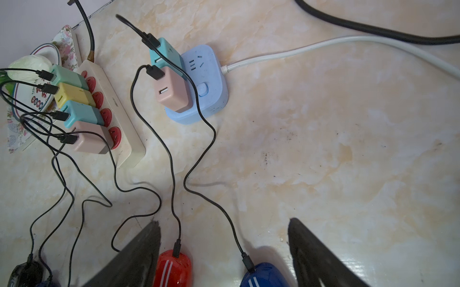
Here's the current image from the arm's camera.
1. To line the white power strip up vertically with the blue socket block seen at (x=212, y=81) in the picture, must the white power strip slide to the left?
No
2. Sweeping a ruler's edge top-to-bottom across the picture, which object does it meet first, the blue socket block seen at (x=212, y=81) or the white power strip?
The blue socket block
3. In this photo, which way should my eyes move to go from the blue socket block seen at (x=212, y=81) to the white power strip, right or left?
Left
